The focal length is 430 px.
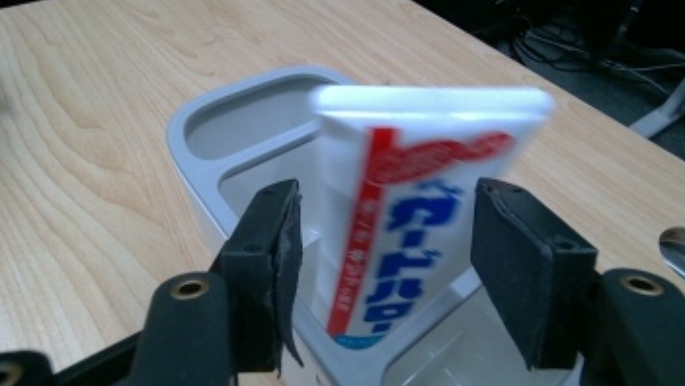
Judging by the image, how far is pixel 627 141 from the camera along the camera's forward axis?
339 millimetres

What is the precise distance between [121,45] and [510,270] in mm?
404

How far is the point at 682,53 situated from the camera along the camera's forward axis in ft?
5.799

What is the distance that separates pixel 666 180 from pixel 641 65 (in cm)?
181.1

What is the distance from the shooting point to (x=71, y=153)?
29.4cm

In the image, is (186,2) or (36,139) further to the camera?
(186,2)

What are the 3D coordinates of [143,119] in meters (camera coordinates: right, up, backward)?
(-0.149, 0.055, -0.320)

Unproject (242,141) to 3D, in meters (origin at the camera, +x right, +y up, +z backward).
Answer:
(-0.040, 0.021, -0.172)

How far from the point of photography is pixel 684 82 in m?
1.367

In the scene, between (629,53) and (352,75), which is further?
(629,53)

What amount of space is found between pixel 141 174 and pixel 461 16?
4.948 ft

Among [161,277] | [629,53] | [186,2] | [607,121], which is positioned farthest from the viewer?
[629,53]

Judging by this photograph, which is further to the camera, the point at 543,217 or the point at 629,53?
the point at 629,53

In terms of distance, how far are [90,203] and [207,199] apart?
179mm

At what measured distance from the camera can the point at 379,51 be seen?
399 mm

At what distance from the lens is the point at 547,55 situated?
5.719ft

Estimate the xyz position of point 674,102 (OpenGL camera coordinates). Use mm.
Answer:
(1149, 314, -1420)

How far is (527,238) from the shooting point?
76 mm

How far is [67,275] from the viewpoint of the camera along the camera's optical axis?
9.28 inches

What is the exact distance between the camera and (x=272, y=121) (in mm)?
179

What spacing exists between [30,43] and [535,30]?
1984 mm

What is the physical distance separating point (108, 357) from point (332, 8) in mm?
444

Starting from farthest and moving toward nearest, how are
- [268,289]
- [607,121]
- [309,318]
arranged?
[607,121] → [309,318] → [268,289]
